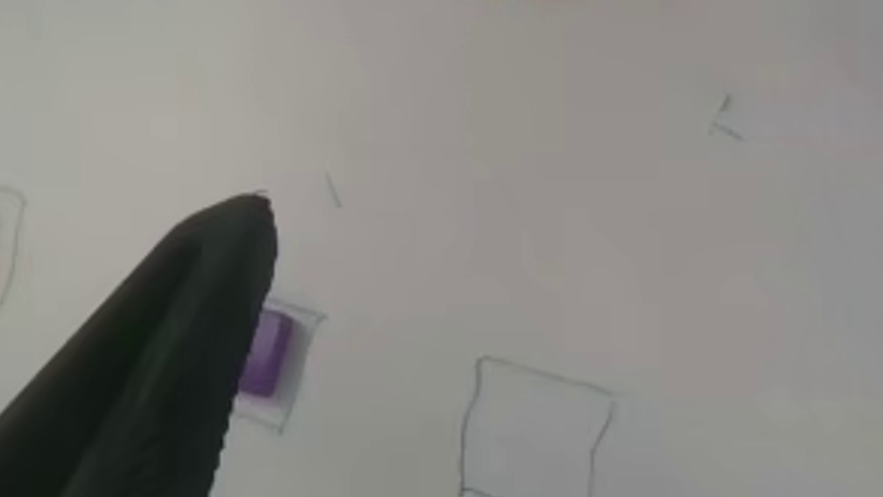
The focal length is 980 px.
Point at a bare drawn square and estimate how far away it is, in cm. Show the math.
Position in the image: (540, 417)
Edge pixels: (466, 424), (595, 455)
Size in the image = sqrt((595 - 466)**2 + (455 - 424)**2) = 133 px
Actual size ~ 4.7 cm
Depth = focal length * actual size / size in the image = 980 * 4.7 / 133 = 34.6 cm
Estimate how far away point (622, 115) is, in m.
0.366
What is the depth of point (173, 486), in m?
0.098
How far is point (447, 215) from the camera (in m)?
0.358
